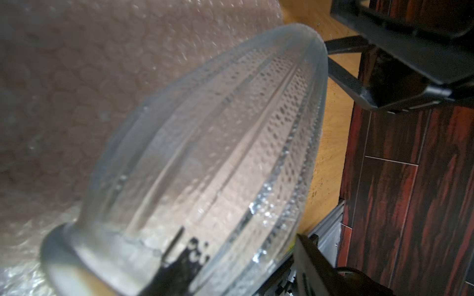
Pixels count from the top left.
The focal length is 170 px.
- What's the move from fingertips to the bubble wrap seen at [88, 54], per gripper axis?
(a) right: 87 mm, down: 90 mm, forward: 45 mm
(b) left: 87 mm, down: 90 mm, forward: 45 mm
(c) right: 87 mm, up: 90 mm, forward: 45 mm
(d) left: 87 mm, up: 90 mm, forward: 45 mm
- (d)
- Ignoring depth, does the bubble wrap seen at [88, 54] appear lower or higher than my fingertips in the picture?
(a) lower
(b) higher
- (b)
